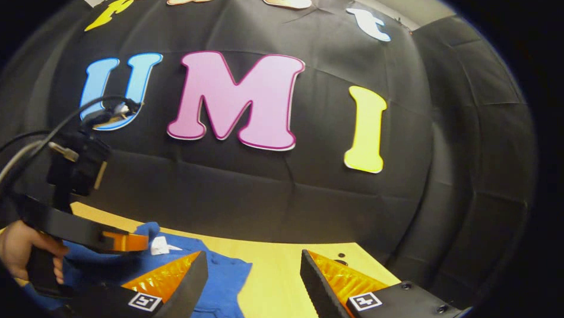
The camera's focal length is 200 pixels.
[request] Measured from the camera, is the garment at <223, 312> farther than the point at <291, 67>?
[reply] No
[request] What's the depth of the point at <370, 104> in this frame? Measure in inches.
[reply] About 22.0 inches
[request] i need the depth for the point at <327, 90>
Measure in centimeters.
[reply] About 52.4 centimeters
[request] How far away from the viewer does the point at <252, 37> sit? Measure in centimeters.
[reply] About 48.4 centimeters
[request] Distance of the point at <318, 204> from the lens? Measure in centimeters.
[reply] About 55.6 centimeters
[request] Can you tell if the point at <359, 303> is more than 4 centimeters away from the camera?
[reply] Yes
